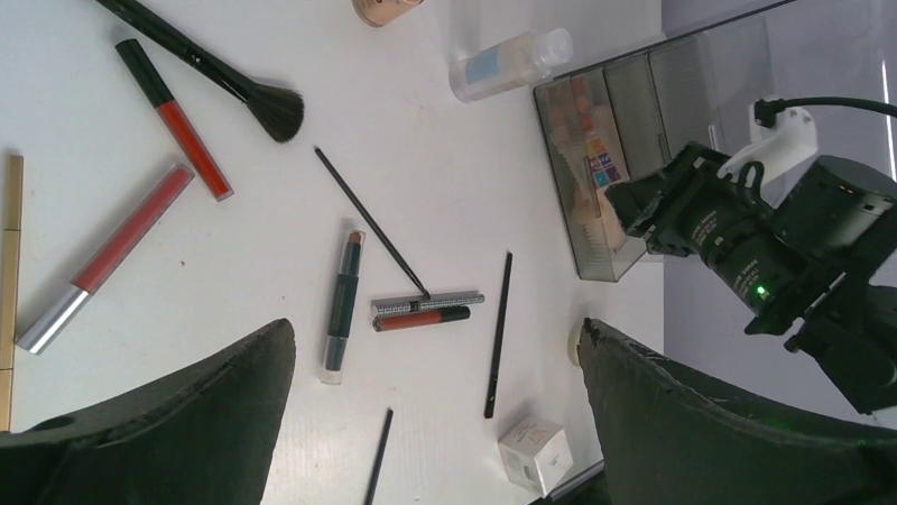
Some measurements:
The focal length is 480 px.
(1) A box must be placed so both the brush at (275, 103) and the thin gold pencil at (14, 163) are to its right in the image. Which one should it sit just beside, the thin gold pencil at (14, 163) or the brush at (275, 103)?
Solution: the thin gold pencil
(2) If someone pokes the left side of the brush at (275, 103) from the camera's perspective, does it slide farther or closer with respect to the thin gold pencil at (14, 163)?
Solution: farther
